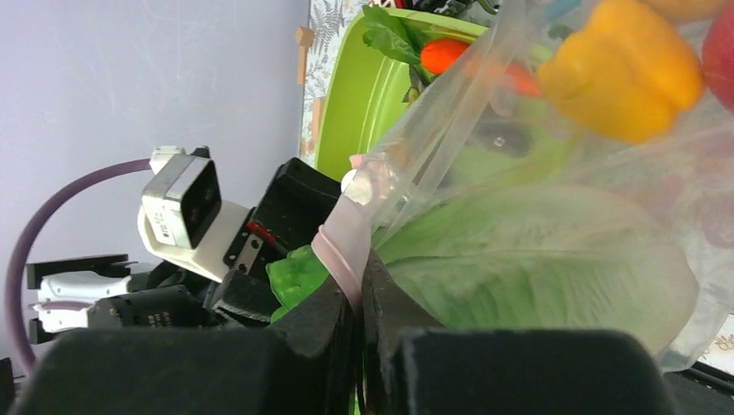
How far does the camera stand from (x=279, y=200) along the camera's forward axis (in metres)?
0.283

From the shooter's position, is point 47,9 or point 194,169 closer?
point 194,169

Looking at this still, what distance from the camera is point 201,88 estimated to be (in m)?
0.767

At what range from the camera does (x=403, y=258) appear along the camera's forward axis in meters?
0.168

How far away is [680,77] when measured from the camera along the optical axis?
24.0cm

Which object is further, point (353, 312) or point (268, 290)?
point (268, 290)

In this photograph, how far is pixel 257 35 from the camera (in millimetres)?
809

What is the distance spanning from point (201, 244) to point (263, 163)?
63.7cm

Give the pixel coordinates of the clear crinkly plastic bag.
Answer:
(461,147)

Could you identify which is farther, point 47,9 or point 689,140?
point 47,9

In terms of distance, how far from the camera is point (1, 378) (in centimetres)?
62.9

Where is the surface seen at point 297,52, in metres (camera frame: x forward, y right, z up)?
(0.866, -0.147, 0.325)

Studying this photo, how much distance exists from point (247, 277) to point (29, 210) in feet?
2.092

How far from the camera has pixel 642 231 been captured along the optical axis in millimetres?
223

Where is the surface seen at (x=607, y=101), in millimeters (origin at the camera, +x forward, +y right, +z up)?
(242, 141, 62)

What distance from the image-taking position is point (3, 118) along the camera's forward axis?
0.608m

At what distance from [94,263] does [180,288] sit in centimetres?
32.0

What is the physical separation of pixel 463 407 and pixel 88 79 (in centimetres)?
81.1
